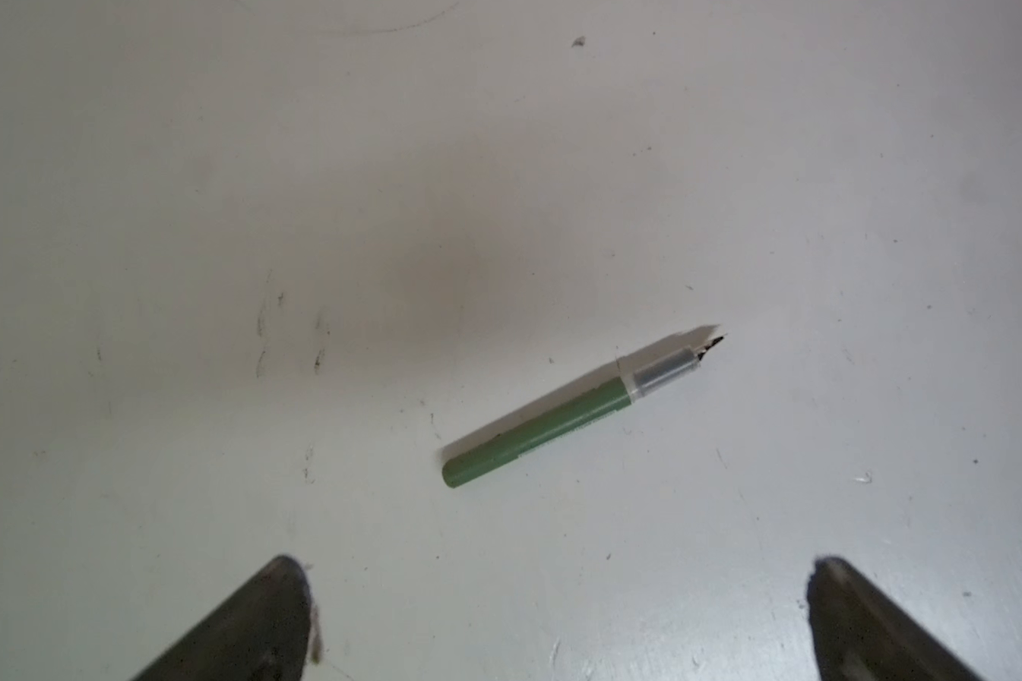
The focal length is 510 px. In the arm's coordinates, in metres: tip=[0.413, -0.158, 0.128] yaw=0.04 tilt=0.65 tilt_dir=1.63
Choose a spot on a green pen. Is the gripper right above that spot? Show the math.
Green pen: at (544, 422)
Spot straight below the gripper: (560, 488)
Gap right in the picture ~ -0.006 m
Gap up in the picture ~ 0.024 m
Picture right, in the arm's axes = (cos(yaw), sin(yaw)) = (cos(0.04), sin(0.04)) = (0.999, 0.040)
Picture up, in the arm's axes = (-sin(yaw), cos(yaw)) = (-0.040, 0.999)
Move = gap right * picture right + gap up * picture up = -0.006 * (0.999, 0.040) + 0.024 * (-0.040, 0.999) = (-0.007, 0.024) m
Goal = tip + move = (0.413, -0.158) + (-0.007, 0.024) = (0.406, -0.134) m
Distance to move = sqrt((-0.007)**2 + 0.024**2) = 0.025 m
Lined up (within 0.02 m)? 0.025 >= 0.02, so no
